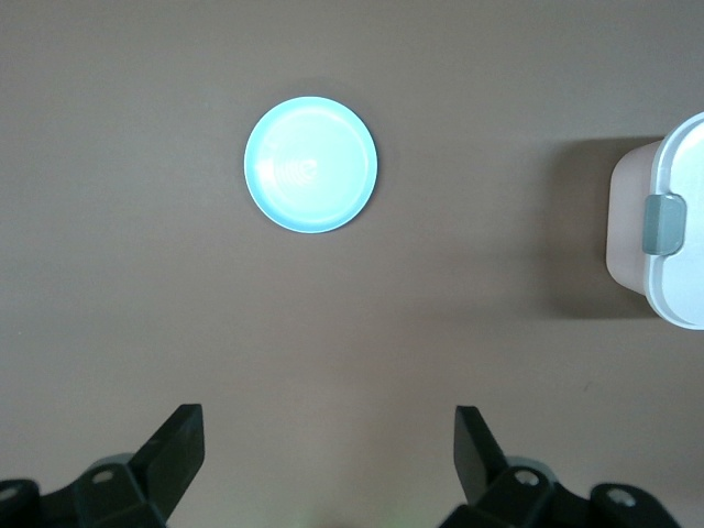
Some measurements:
the blue plate seen at (311,153) width (real) (millimeters): 185
